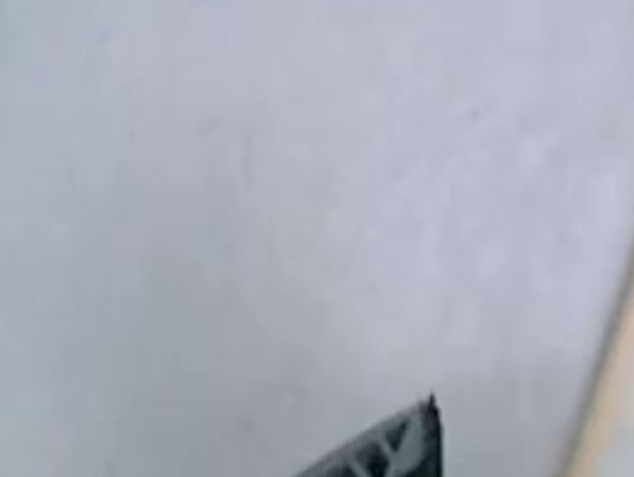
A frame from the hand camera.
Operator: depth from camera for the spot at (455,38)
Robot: 239 mm
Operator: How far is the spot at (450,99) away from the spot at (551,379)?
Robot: 68 mm
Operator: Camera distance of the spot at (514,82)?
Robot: 228 mm
